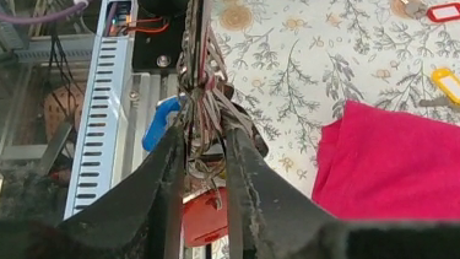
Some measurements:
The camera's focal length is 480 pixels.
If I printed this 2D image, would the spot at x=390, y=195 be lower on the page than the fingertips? Yes.
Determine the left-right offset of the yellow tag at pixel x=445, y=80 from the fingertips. Right by 24.6 centimetres.
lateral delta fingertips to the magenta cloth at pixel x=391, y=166 Right by 16.2 centimetres.
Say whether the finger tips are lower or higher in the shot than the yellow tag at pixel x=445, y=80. Lower.
